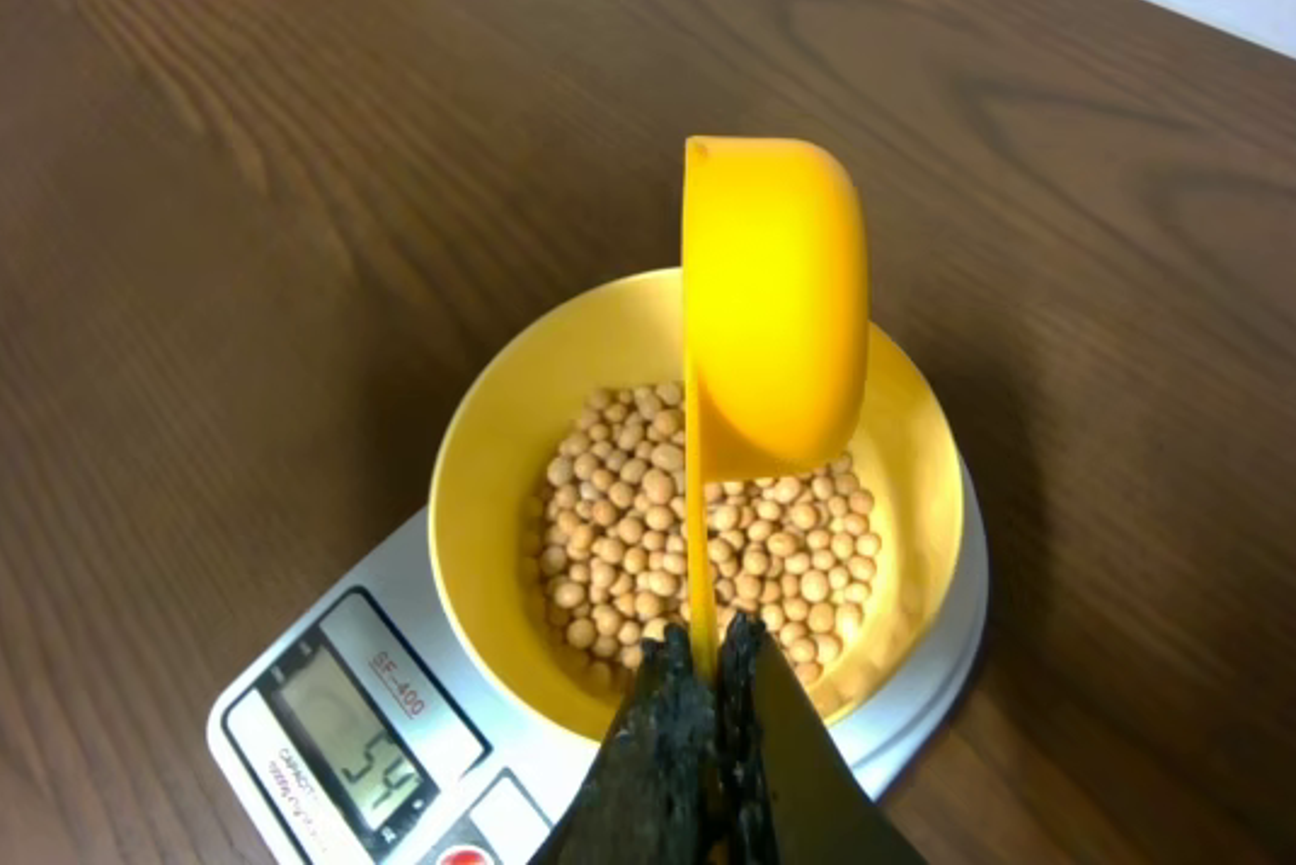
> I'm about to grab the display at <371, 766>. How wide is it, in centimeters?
1.9 centimeters
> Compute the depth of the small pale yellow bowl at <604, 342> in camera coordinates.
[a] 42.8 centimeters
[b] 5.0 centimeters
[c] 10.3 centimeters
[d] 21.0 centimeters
[d]
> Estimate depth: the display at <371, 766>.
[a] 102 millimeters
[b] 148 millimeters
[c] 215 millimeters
[c]
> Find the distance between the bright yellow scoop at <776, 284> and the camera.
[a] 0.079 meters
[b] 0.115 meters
[b]
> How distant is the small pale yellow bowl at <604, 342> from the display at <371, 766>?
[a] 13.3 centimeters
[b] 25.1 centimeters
[a]
